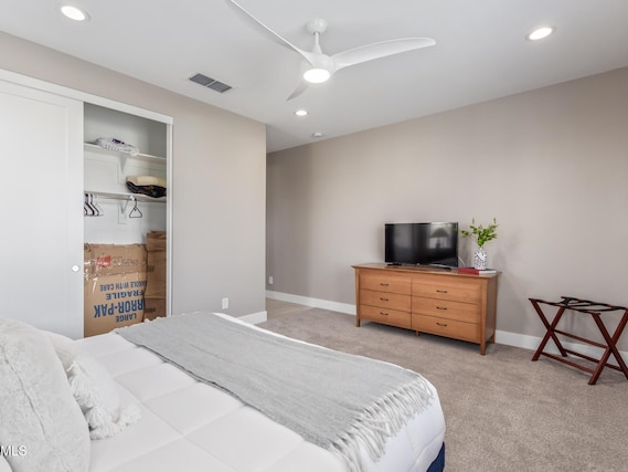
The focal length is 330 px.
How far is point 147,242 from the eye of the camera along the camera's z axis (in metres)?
3.37

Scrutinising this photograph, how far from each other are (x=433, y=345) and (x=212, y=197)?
284 centimetres

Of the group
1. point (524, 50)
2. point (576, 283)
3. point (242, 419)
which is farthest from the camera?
point (576, 283)

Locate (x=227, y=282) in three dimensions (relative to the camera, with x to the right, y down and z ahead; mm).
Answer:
(-1011, 541, 3788)

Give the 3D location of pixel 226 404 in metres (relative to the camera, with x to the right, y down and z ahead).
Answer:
(-0.31, 0.59, 1.14)

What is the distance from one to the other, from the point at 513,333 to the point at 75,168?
436 cm

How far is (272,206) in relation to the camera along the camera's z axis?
5810 millimetres

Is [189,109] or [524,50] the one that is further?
[189,109]

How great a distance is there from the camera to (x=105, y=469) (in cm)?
81

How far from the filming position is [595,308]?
9.78ft

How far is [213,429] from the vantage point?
3.26 ft

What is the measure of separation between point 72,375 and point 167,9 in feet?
7.20

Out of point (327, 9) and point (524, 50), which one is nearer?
point (327, 9)

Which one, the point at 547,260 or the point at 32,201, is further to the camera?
the point at 547,260

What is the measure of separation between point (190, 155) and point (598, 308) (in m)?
4.09

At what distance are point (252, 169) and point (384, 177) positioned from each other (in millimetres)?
1757

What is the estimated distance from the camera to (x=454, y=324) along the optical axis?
11.1 ft

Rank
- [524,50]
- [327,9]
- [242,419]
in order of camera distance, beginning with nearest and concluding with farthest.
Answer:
[242,419] → [327,9] → [524,50]

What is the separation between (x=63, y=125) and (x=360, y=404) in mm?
2917

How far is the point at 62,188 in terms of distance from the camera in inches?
98.1

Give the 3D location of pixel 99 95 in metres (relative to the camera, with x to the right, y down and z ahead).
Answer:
(-1.84, -1.20, 2.74)

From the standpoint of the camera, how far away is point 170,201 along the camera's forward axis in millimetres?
3212

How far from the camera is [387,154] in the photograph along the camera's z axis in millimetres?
4395
